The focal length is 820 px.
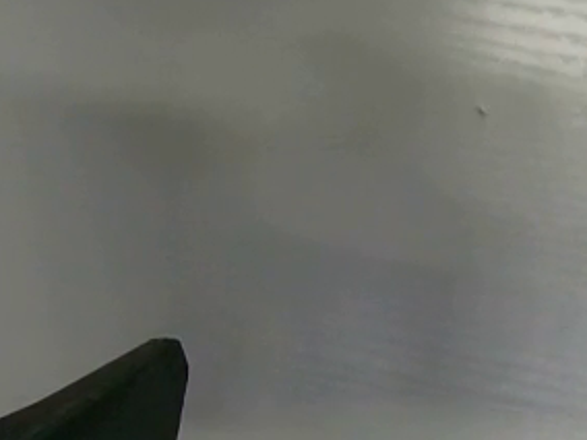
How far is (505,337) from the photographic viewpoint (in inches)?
8.71

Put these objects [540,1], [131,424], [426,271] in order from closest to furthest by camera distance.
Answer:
[131,424], [540,1], [426,271]

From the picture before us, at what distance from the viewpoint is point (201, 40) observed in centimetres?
21.3

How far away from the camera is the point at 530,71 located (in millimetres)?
203

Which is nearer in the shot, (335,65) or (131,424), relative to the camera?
(131,424)

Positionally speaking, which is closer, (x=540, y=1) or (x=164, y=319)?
(x=540, y=1)

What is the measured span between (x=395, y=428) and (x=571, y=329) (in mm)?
58

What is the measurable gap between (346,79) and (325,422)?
9.7cm

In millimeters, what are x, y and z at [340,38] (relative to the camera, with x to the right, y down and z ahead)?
(12, -46, 208)

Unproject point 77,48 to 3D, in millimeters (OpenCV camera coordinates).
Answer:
(-53, -43, 218)

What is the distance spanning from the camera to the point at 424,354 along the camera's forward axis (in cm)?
22.5

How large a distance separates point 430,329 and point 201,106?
0.281 ft

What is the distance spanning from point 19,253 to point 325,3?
0.106 m

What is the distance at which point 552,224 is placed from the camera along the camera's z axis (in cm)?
21.1

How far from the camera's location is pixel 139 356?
139 millimetres

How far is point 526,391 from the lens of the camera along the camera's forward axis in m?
0.224

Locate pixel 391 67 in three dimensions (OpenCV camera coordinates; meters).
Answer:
(0.025, -0.039, 0.208)

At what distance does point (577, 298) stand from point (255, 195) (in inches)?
3.63

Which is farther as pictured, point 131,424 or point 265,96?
point 265,96

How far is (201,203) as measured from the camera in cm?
22.4

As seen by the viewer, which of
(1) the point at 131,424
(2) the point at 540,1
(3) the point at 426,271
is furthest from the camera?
(3) the point at 426,271

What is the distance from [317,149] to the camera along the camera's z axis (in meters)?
0.216

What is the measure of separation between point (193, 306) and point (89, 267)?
0.096 feet
